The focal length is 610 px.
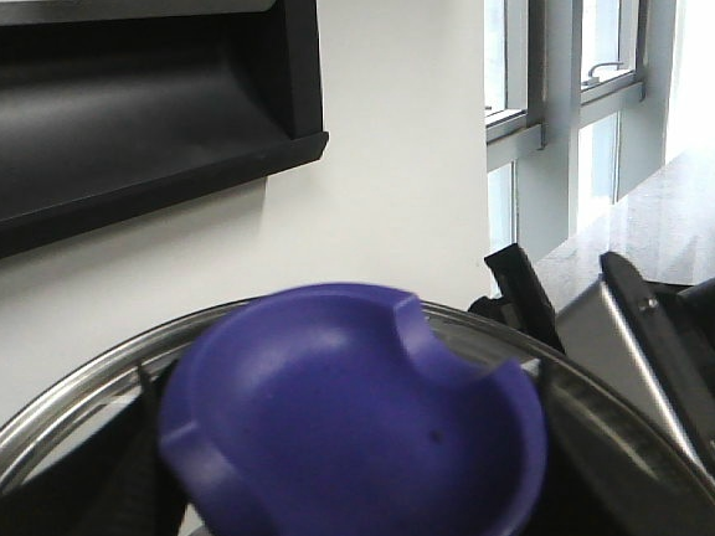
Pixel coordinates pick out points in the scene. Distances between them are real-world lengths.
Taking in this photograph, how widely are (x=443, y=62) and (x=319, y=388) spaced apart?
2.130ft

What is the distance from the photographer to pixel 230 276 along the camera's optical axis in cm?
52.4

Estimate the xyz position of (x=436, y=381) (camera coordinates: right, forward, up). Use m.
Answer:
(0.014, 0.108, -0.020)

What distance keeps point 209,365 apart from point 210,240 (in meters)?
0.407

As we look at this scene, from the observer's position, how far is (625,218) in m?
1.164

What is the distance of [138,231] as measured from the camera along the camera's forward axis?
1.472 feet

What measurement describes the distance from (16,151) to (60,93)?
0.173 ft

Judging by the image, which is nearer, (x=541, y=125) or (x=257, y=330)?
(x=257, y=330)

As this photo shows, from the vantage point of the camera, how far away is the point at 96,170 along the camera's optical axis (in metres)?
0.370

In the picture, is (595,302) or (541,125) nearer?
(595,302)

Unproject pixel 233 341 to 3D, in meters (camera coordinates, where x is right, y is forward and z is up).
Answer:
(-0.022, 0.111, -0.013)

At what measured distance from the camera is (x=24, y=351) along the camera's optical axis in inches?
16.01

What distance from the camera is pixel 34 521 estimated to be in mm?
68

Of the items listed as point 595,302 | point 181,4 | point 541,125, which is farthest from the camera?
point 541,125

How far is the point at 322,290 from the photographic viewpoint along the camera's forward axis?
12.0cm

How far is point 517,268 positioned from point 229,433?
227mm

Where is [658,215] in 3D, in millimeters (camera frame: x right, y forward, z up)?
(564, 1158, 100)

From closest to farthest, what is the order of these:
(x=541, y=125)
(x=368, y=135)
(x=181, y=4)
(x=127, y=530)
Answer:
(x=127, y=530)
(x=181, y=4)
(x=368, y=135)
(x=541, y=125)

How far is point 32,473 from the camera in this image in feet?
0.243

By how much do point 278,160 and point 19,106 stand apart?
0.178m

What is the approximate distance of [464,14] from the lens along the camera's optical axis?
706mm

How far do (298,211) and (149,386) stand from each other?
18.72 inches

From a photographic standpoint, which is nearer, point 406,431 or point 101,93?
point 406,431
